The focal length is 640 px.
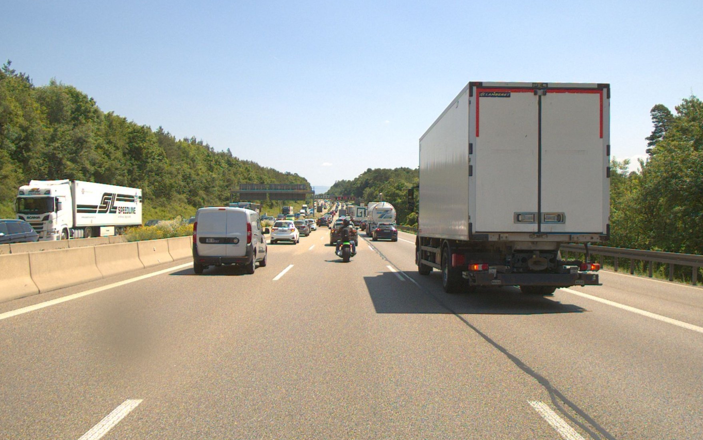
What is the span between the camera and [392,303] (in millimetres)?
12341

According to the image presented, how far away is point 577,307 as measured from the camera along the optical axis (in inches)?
472

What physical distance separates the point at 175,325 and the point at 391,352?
11.9 ft

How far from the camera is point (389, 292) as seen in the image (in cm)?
1421

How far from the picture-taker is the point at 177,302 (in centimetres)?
1213

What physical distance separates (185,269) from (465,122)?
1157 centimetres

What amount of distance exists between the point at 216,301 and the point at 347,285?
4.04 m

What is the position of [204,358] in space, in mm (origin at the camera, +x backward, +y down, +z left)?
(-7200, 1469, 1638)

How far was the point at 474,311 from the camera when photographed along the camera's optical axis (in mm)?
11240

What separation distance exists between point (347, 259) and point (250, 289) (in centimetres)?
1000

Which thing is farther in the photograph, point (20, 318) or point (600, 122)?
point (600, 122)

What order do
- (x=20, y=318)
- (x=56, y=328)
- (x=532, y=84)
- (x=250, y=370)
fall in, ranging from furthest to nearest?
(x=532, y=84)
(x=20, y=318)
(x=56, y=328)
(x=250, y=370)

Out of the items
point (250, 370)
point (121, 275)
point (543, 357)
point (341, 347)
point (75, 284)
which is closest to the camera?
point (250, 370)

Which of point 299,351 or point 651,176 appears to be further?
point 651,176

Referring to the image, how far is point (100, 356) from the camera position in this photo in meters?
7.33

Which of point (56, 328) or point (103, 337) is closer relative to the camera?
point (103, 337)

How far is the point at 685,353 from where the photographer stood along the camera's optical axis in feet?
25.2

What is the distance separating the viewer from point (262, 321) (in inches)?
393

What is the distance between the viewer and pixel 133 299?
1264cm

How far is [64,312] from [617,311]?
9.52 meters

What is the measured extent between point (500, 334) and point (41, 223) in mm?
38325

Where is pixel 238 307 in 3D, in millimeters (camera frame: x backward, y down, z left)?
(-11518, 1481, 2020)

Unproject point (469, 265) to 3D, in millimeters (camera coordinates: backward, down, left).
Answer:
(-13228, 884, -2422)
